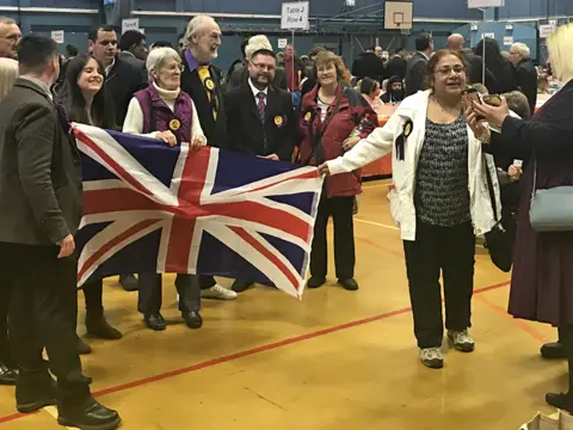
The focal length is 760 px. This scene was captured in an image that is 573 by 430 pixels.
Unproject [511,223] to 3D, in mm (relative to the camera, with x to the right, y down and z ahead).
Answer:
(1467, 58, 5021)

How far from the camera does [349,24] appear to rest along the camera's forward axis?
68.5ft

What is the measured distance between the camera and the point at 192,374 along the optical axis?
3780mm

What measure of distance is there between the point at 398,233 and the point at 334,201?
74.4 inches

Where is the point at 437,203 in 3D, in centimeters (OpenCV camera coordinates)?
(73, -5, 372)

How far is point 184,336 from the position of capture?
14.2 feet

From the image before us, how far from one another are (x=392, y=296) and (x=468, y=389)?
4.98ft

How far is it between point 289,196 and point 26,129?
1773 mm

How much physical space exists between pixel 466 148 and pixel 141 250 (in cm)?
179

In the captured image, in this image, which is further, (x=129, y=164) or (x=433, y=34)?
(x=433, y=34)

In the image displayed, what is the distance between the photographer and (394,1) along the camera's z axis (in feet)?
65.6

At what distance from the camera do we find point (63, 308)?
3048 millimetres

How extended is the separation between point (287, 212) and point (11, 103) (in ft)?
5.88

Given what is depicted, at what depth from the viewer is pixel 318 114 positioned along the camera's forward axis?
16.9ft

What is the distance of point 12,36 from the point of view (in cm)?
437

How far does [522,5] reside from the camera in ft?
81.1

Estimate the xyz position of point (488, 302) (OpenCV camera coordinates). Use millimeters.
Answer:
(1307, 567, 4970)

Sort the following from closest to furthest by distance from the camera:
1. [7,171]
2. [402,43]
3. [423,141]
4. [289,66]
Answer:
[7,171], [423,141], [289,66], [402,43]

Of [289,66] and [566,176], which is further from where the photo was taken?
[289,66]

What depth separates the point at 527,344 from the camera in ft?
13.9

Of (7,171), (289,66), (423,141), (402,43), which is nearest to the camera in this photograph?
(7,171)

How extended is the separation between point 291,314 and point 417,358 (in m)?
0.98

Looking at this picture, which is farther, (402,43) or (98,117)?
(402,43)
